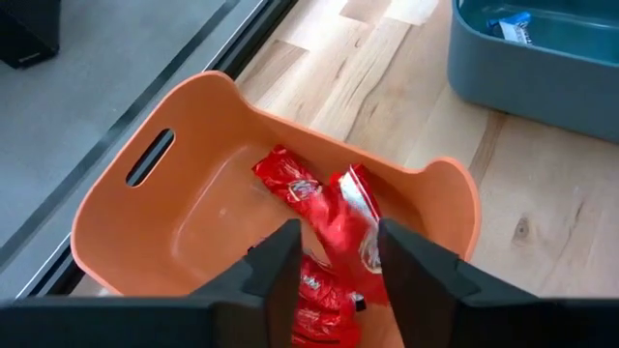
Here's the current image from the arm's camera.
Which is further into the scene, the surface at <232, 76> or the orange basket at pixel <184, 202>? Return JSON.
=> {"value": "surface at <232, 76>"}
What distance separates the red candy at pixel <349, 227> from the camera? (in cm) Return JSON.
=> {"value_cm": 18.8}
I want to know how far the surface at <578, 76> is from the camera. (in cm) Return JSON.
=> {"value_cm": 18.2}
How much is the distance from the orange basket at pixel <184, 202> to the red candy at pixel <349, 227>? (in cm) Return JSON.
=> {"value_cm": 13.6}
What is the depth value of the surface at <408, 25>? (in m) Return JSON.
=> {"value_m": 0.302}
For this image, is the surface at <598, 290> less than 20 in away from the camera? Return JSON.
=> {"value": true}
